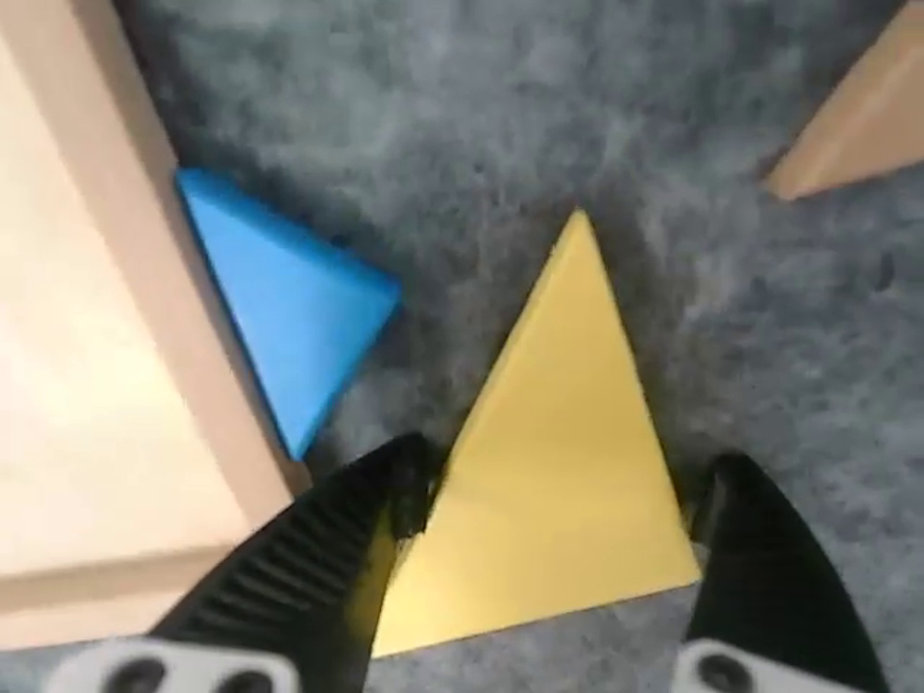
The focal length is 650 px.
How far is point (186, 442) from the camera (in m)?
0.119
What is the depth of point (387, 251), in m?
0.109
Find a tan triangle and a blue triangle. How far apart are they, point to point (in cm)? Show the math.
Tan triangle: at (864, 133), depth ≈ 8.8 cm
Blue triangle: at (306, 303), depth ≈ 10.5 cm
Difference across the image ≈ 8.1 cm
Depth difference = 10.5 - 8.8 = 1.7 cm
Total distance = √(difference across the image² + depth difference²) = √(8.1² + 1.7²) = 8.3 cm
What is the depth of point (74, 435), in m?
0.120
